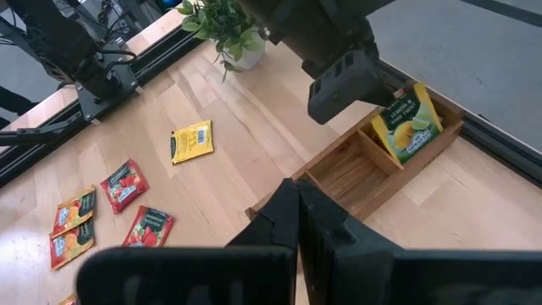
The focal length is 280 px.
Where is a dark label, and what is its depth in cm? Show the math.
Pixel: (400, 113)
Edges: (385, 121), (418, 99)
Apparent size = √((418 − 385)² + (121 − 99)²) = 40 px
Real size ≈ 4.6 cm
Depth = focal length × real size / apparent size = 280 × 4.6 / 40 = 32.2 cm
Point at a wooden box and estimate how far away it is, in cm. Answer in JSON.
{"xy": [352, 170], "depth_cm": 34.0}
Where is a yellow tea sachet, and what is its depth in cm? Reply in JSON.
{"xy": [192, 138], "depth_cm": 44.9}
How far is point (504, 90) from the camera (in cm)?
116.1
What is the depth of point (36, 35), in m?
0.41
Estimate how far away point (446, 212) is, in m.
0.29
